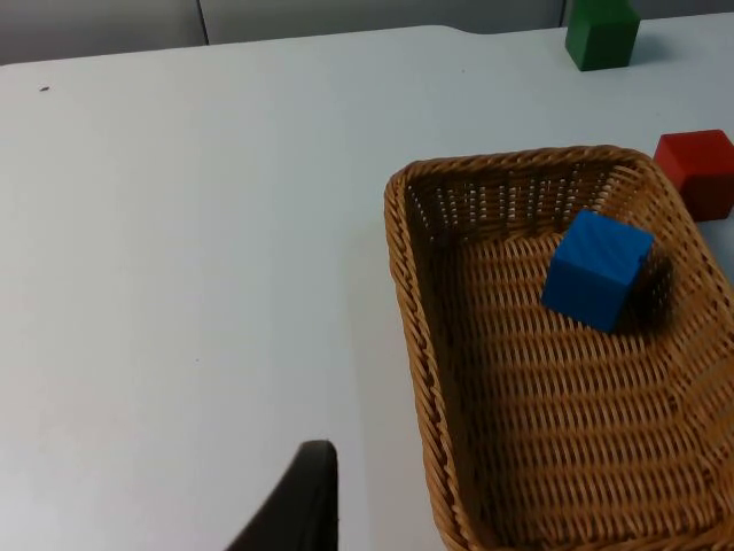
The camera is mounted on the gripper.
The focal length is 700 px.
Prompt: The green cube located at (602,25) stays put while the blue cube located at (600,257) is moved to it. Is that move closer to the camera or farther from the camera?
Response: farther

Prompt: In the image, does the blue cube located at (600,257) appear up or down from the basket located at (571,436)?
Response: up

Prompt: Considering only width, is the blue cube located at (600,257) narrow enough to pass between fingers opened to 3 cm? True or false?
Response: false

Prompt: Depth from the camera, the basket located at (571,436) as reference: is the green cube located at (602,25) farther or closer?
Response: farther

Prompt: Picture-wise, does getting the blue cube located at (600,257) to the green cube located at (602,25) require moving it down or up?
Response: up

